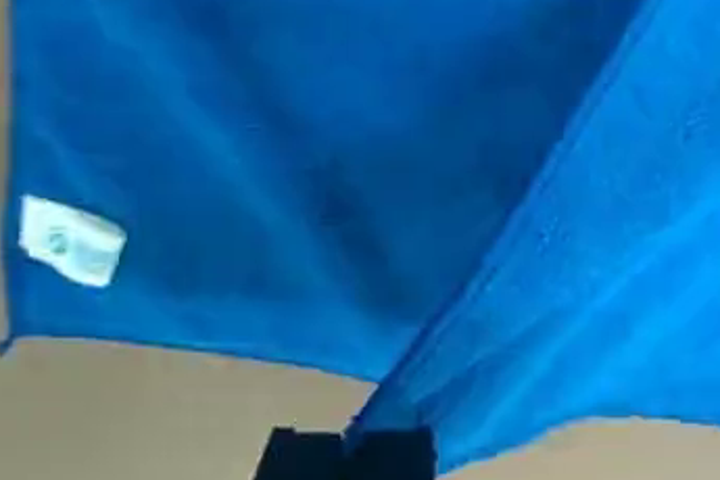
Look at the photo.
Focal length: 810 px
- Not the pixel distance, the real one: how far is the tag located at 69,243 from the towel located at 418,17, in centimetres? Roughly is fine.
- Around 13 centimetres, point to point.
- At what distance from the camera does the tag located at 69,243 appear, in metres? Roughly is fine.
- About 0.26 metres.
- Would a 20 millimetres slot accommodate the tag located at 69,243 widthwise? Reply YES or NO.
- NO
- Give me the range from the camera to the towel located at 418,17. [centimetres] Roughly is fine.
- It's about 24 centimetres away.
